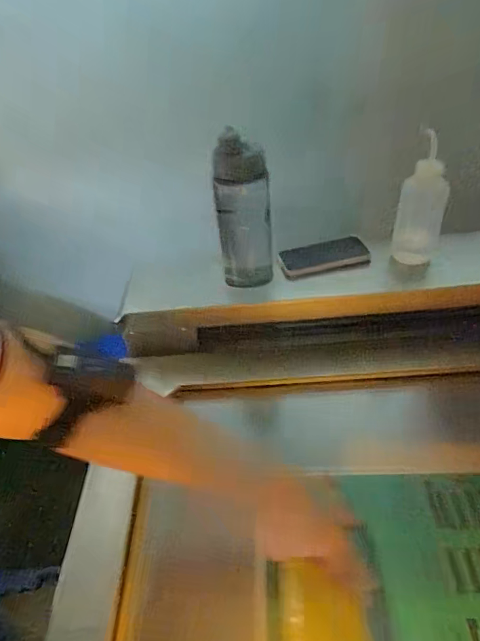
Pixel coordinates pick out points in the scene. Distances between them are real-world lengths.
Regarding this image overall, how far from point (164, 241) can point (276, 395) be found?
2.136 feet

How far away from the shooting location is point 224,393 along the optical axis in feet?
2.37

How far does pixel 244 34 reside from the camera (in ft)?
1.42

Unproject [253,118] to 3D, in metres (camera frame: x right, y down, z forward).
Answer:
(0.022, -0.318, 0.659)

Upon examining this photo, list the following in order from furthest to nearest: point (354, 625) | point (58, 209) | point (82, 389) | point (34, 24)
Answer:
point (58, 209), point (34, 24), point (354, 625), point (82, 389)

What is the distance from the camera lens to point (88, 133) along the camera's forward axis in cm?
88.5

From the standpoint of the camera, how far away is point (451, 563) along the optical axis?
1.621ft

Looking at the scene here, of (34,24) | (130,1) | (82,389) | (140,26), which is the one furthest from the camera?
(34,24)

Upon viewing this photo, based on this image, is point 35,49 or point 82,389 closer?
point 82,389

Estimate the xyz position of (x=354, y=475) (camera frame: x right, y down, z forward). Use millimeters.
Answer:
(159, 215, 578)

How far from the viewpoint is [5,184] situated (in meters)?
1.17

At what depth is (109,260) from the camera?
4.420 ft

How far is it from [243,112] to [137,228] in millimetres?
652

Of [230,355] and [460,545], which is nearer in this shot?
[460,545]

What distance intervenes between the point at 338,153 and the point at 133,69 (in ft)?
1.21

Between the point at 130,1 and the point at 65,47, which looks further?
the point at 65,47

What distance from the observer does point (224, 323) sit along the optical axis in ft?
2.47

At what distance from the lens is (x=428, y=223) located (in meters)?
0.79

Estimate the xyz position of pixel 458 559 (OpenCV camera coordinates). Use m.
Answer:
(0.261, 0.285, 0.497)

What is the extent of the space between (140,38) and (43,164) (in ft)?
2.06

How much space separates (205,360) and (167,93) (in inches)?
18.12

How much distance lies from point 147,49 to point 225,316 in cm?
41.2

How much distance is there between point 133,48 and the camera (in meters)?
0.57
